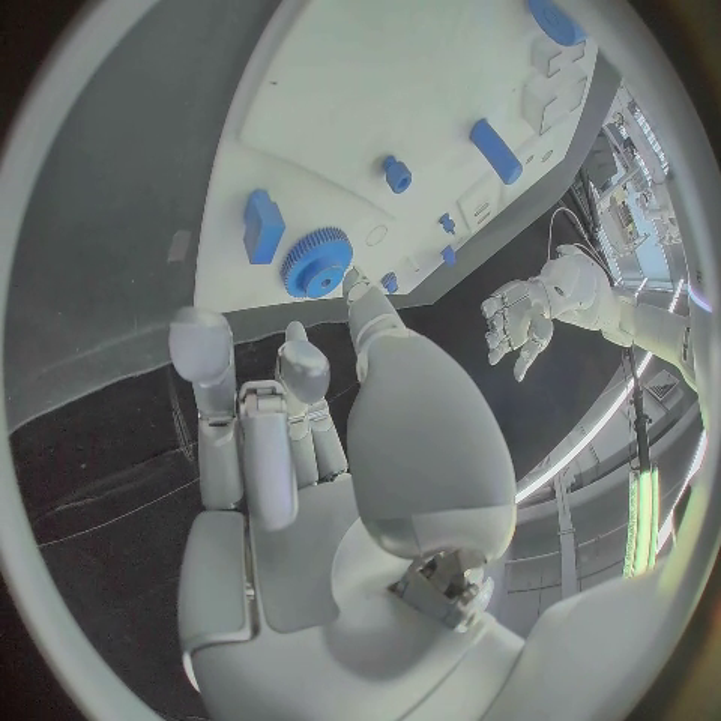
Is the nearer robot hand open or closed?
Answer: The nearer robot hand is open.
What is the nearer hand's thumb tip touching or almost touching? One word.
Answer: Gear
Roughly how far is the small blue block near 263,226 from the gear near 316,260 in the actual scene? [m] Leave out the unit.
Answer: 0.063
Depth to the gear near 316,260, please. [m] Leave out the unit.
Answer: 0.136
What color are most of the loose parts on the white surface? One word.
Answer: Blue
